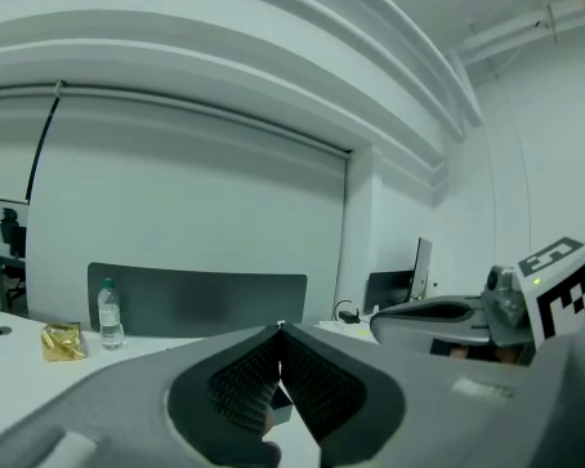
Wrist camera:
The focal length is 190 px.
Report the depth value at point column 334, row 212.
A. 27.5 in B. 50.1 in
B
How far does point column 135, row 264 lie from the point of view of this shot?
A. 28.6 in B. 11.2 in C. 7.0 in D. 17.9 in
A
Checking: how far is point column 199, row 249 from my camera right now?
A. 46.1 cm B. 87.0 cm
B
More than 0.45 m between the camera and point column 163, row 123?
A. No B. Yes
B
